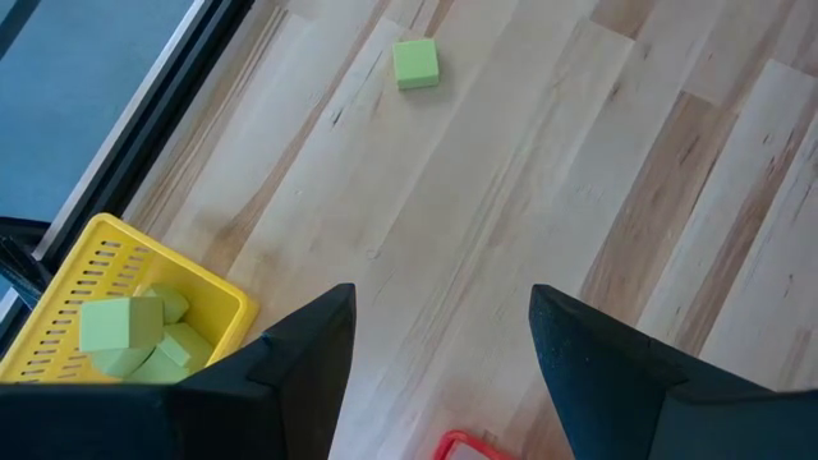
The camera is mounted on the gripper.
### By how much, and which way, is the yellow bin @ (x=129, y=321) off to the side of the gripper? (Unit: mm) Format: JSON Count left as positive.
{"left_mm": 174}

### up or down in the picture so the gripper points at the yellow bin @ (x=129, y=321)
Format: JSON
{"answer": "down"}

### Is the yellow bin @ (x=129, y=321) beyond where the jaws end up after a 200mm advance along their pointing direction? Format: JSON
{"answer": false}

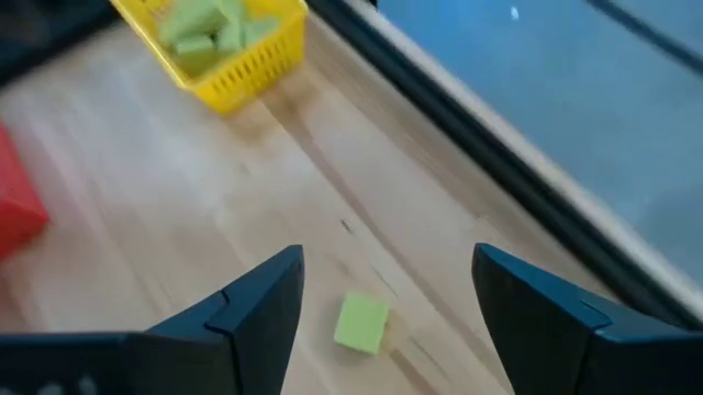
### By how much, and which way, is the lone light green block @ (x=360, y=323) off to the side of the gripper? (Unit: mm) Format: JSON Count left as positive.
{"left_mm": 9}

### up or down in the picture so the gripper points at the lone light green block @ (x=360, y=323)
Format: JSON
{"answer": "down"}

